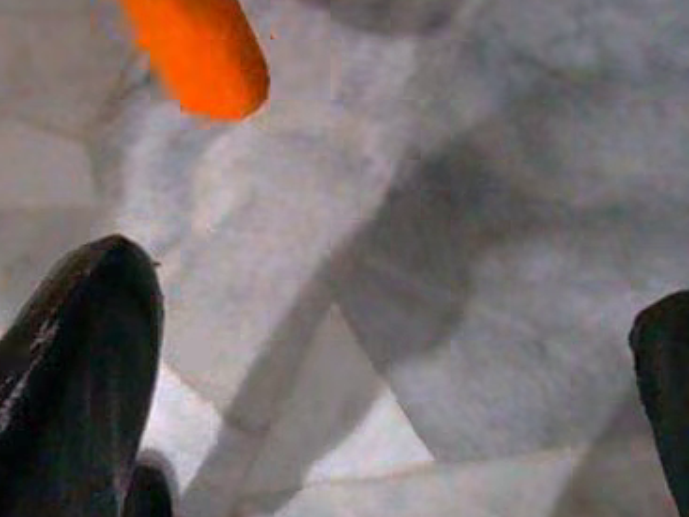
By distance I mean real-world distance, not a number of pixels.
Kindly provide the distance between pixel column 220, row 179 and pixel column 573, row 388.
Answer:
~36.7 centimeters
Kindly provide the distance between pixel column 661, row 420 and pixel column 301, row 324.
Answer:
~58.6 centimeters
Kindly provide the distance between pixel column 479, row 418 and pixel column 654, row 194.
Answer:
~24.6 centimeters
